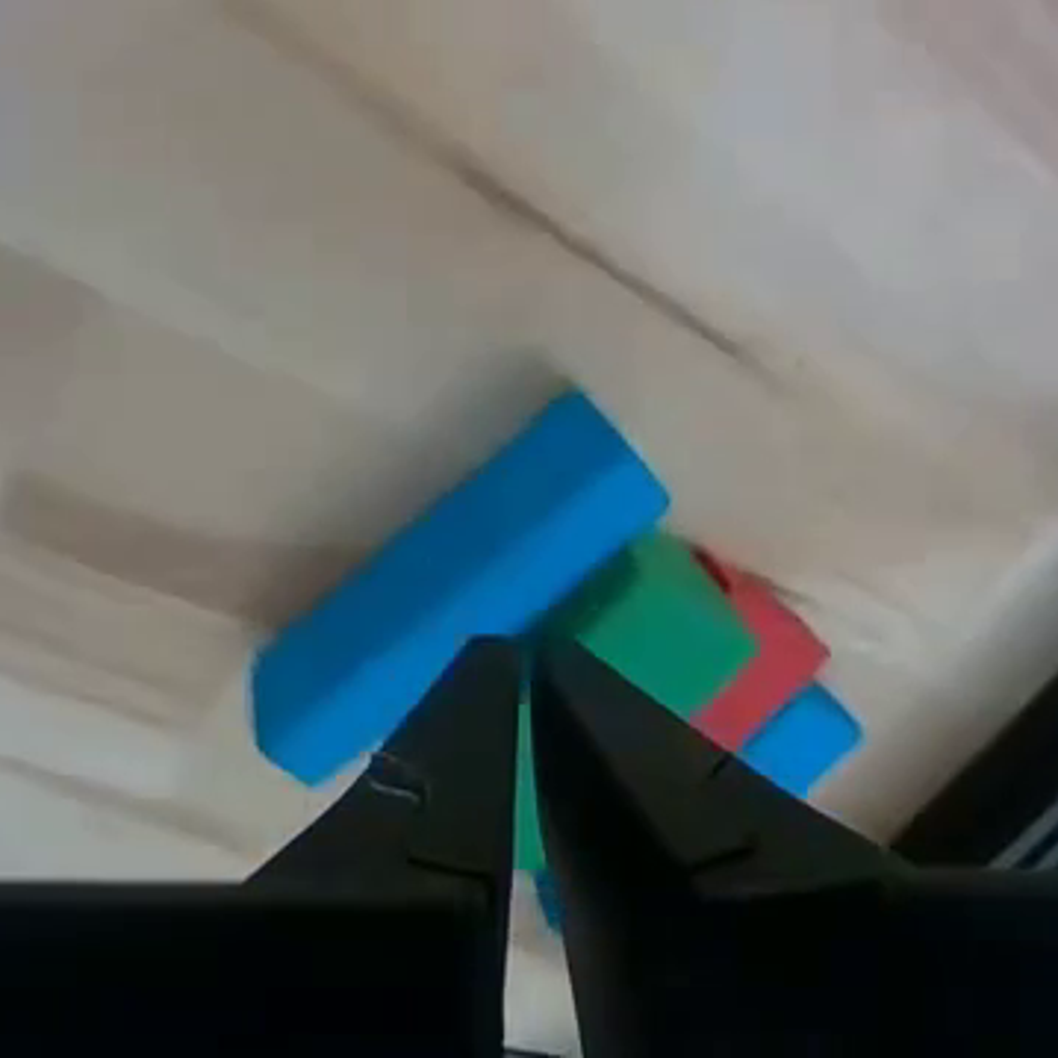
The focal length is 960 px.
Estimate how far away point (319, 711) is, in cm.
15.5
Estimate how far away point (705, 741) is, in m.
0.079
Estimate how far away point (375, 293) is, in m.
0.145
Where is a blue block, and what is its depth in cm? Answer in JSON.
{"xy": [561, 499], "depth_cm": 14.8}
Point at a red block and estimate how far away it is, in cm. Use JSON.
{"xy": [791, 655], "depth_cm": 17.9}
